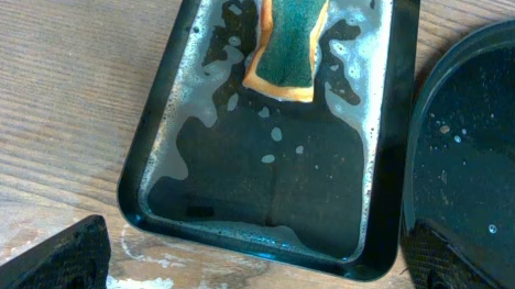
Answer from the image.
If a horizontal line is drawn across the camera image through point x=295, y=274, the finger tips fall above it.
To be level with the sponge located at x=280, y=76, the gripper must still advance 7.2 inches.
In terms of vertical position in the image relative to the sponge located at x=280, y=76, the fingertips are further down.
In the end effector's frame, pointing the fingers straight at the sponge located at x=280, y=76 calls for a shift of 0.6 inches to the right and 1.0 inches down.
